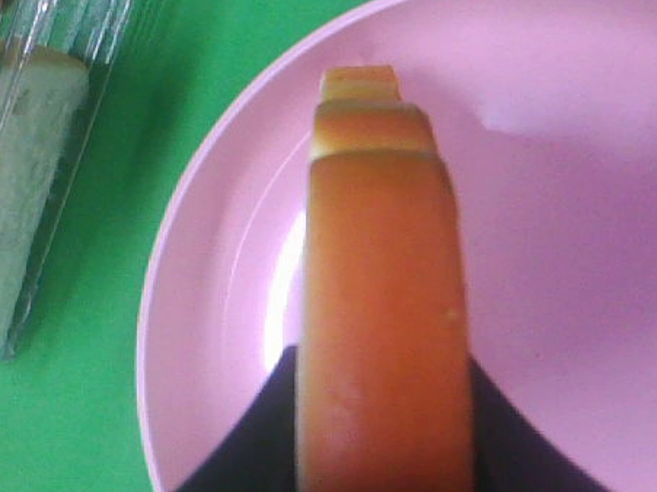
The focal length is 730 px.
Can you tell me which is farther away, the spot at (x=363, y=286) or the spot at (x=149, y=230)? -> the spot at (x=149, y=230)
Which is nearer to us in this shot, the spot seen at (x=380, y=320) or the spot at (x=6, y=275)? -> the spot seen at (x=380, y=320)
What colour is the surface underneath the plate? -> Green
In this photo, does the spot at (x=280, y=98) lie less than 10 in from the point the shot was taken from? Return a boolean. -> true
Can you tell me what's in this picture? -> A stepped orange shape with dark areas on both sides of its base is seen close up over a pink plate on a green surface, with something pale in clear plastic at the left edge.
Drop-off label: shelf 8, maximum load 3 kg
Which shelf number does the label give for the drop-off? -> Shelf 8
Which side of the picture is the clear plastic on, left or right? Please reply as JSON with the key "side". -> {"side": "left"}
Give the depth of the plate seen at (x=650, y=173) relative to the camera. -> 7.3 in
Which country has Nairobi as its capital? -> Kenya
